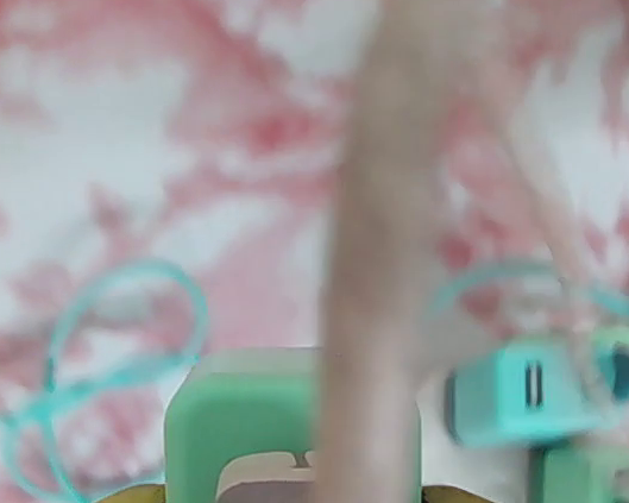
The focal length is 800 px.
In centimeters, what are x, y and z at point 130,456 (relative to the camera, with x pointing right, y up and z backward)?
(-6.3, -7.2, -26.8)

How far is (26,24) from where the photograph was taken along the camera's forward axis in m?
0.287

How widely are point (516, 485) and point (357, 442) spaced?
0.727ft

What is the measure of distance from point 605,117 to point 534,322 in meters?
0.089

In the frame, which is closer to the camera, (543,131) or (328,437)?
(328,437)

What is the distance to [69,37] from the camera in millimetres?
288

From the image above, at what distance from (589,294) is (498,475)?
76 millimetres

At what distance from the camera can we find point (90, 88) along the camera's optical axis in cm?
28.6

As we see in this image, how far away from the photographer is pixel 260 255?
0.930 feet

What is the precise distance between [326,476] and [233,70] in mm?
239

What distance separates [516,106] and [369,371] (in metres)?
0.246

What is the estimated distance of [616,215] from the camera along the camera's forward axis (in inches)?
11.83

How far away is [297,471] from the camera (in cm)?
7.4

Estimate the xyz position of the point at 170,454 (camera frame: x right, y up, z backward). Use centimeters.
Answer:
(-1.4, -2.0, -7.7)

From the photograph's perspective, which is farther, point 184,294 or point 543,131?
point 543,131

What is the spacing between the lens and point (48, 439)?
0.870ft

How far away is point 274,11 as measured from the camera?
0.298 meters

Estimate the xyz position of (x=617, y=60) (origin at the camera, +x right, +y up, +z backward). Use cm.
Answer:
(12.7, 7.6, -31.2)

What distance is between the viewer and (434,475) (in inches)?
10.86

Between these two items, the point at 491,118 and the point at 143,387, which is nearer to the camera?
the point at 143,387

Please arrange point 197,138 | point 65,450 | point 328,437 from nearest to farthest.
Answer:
point 328,437 → point 65,450 → point 197,138

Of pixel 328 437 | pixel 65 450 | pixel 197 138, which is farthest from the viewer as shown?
pixel 197 138

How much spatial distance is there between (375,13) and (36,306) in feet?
0.551
